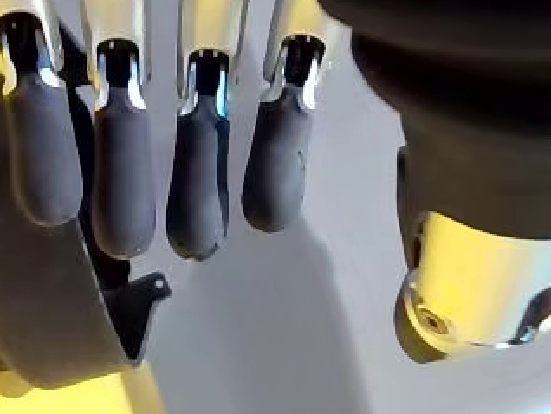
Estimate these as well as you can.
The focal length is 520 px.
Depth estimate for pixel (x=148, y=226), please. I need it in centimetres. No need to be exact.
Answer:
14 centimetres
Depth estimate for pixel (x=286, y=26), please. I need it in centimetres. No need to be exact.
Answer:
13 centimetres
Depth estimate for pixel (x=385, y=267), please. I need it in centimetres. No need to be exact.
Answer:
85 centimetres
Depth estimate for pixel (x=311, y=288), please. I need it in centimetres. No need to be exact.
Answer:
82 centimetres
